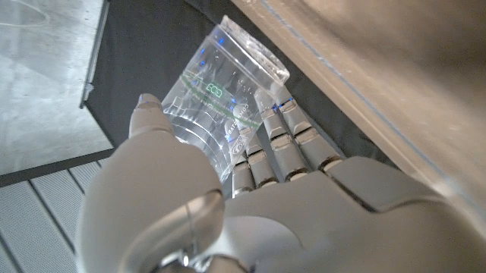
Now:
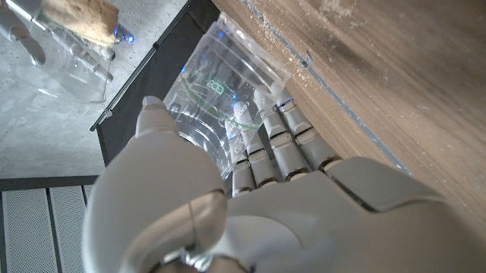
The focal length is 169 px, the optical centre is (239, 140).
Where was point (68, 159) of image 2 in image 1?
[74, 140]
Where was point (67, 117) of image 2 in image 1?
[54, 100]
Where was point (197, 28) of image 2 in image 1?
out of view
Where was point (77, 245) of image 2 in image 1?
hidden
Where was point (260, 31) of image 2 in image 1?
out of view
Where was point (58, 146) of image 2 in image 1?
[58, 130]
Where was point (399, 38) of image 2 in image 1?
out of view
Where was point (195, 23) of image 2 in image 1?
out of view
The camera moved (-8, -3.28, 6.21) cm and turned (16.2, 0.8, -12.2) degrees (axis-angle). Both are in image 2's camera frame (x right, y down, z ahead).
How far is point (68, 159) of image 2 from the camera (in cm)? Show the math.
Same point in image 1: (74, 140)
Lens distortion: small
Corrected for the turn = (74, 140) rotated by (-16.2, -0.8, 12.2) degrees = (66, 152)
Shift in y = 152 - 159 = -7 px, too small to triangulate
Depth: about 119.3 cm
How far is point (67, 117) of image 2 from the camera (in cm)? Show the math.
Same point in image 1: (54, 100)
Lens distortion: small
Corrected for the turn = (54, 100) rotated by (-16.2, -0.8, 12.2) degrees = (67, 111)
Shift in y = 111 - 117 = -6 px, too small to triangulate
Depth: about 95.6 cm
